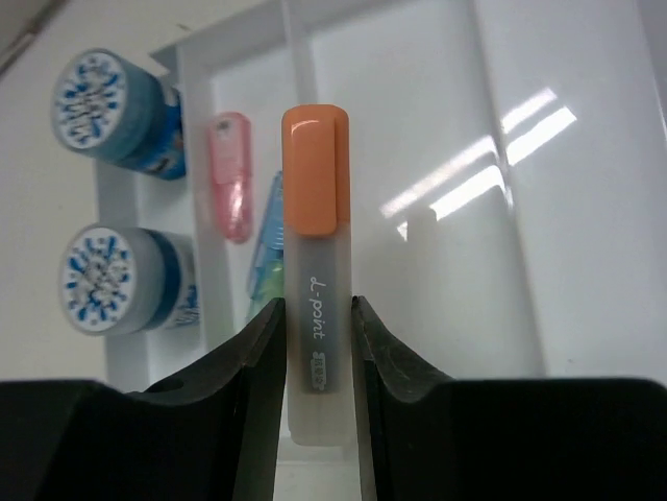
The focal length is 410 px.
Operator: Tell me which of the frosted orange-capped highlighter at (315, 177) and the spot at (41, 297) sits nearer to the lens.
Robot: frosted orange-capped highlighter at (315, 177)
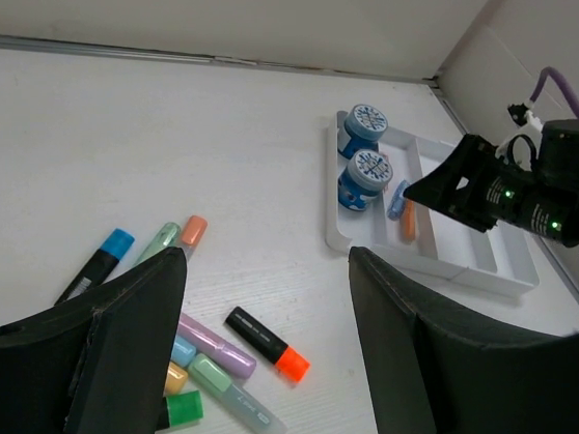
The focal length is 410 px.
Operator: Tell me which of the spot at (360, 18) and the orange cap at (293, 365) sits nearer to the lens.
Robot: orange cap at (293, 365)
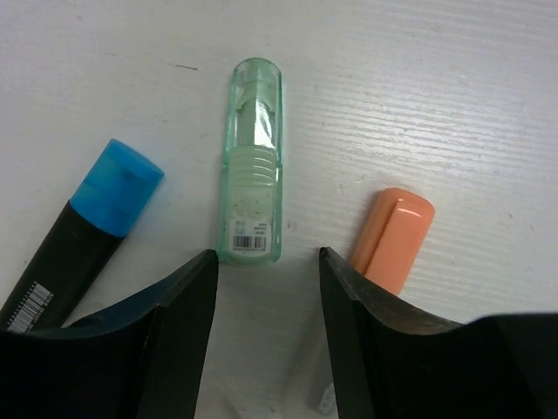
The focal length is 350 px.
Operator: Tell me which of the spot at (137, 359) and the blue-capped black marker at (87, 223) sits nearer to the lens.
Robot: spot at (137, 359)
